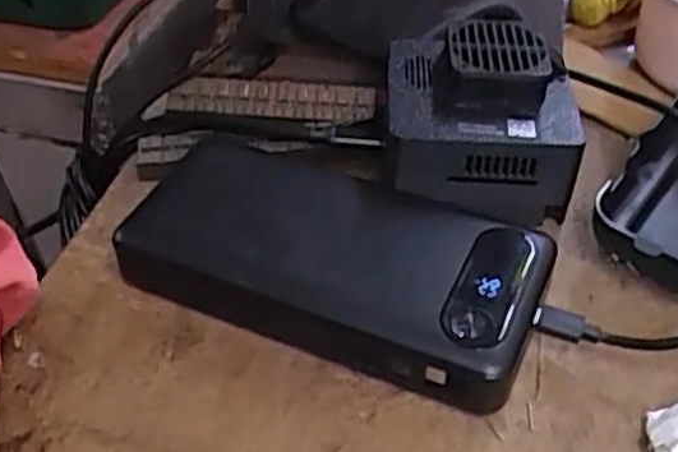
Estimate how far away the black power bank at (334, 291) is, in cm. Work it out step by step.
Edges: (139, 203), (530, 334)
True span ≈ 15.2 cm
Span in the image = √((530 - 139)² + (334 - 203)²) = 412 px
Focal length ≈ 840 px
Depth = focal length · true span / span in the image = 840 · 15.2 / 412 = 31.0 cm
